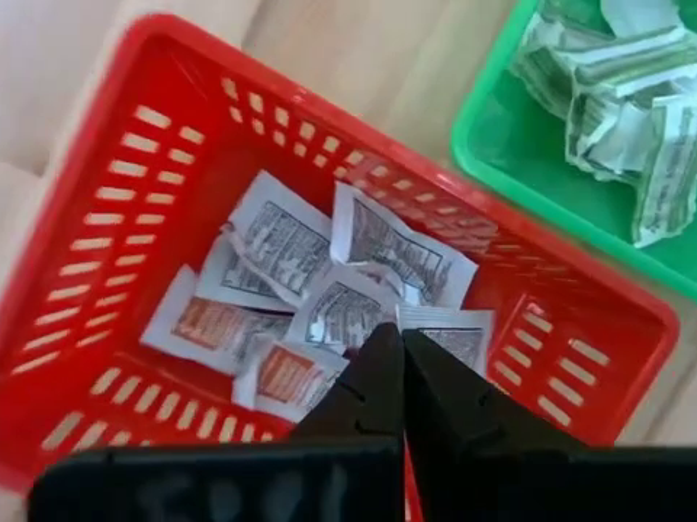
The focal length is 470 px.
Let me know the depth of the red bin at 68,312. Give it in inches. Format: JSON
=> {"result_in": 4.9}
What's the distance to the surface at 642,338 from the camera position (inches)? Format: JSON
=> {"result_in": 4.9}
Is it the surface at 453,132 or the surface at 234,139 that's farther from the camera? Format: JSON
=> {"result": "surface at 234,139"}
